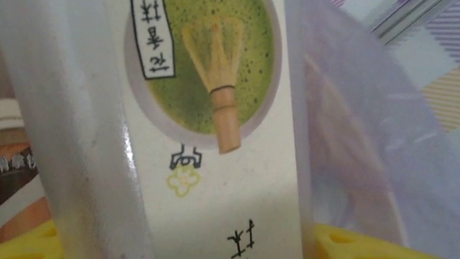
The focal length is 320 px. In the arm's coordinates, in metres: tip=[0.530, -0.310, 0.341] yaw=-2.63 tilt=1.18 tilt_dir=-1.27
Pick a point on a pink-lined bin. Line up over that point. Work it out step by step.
Pink-lined bin: pixel (363, 133)
Going straight down, the gripper lands at: (199, 239)
Offset right in the image ~ 0.113 m
Offset up in the image ~ 0.078 m
Image right, in the arm's axes = (cos(yaw), sin(yaw)) = (cos(-2.63), sin(-2.63)) = (-0.872, -0.490)
Image up, in the arm's axes = (-sin(yaw), cos(yaw)) = (0.490, -0.872)
Move = offset right * image right + offset up * image up = 0.113 * (-0.872, -0.490) + 0.078 * (0.490, -0.872) = (-0.060, -0.123) m
Goal = tip + move = (0.530, -0.310) + (-0.060, -0.123) = (0.470, -0.433) m
Distance to move = sqrt((-0.060)**2 + (-0.123)**2) = 0.137 m
Lined up already (within 0.02 m)? 0.137 >= 0.02, so no
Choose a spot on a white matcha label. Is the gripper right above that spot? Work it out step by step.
White matcha label: pixel (208, 86)
Going straight down, the gripper lands at: (199, 239)
Offset right in the image ~ -0.022 m (measured in the arm's xy plane; from this camera angle, the point appears right of the landing spot)
Offset up in the image ~ 0.009 m
Image right, in the arm's axes = (cos(yaw), sin(yaw)) = (cos(-2.63), sin(-2.63)) = (-0.872, -0.490)
Image up, in the arm's axes = (-sin(yaw), cos(yaw)) = (0.490, -0.872)
Move = offset right * image right + offset up * image up = -0.022 * (-0.872, -0.490) + 0.009 * (0.490, -0.872) = (0.024, 0.003) m
Goal = tip + move = (0.530, -0.310) + (0.024, 0.003) = (0.554, -0.307) m
Distance to move = sqrt(0.024**2 + 0.003**2) = 0.024 m
Lined up (within 0.02 m)? 0.024 >= 0.02, so no
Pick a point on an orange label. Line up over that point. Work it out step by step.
Orange label: pixel (3, 167)
Going straight down, the gripper lands at: (199, 239)
Offset right in the image ~ -0.065 m
Offset up in the image ~ 0.042 m
Image right, in the arm's axes = (cos(yaw), sin(yaw)) = (cos(-2.63), sin(-2.63)) = (-0.872, -0.490)
Image up, in the arm's axes = (-sin(yaw), cos(yaw)) = (0.490, -0.872)
Move = offset right * image right + offset up * image up = -0.065 * (-0.872, -0.490) + 0.042 * (0.490, -0.872) = (0.077, -0.005) m
Goal = tip + move = (0.530, -0.310) + (0.077, -0.005) = (0.607, -0.315) m
Distance to move = sqrt(0.077**2 + (-0.005)**2) = 0.077 m
Lined up already (within 0.02 m)? 0.077 >= 0.02, so no
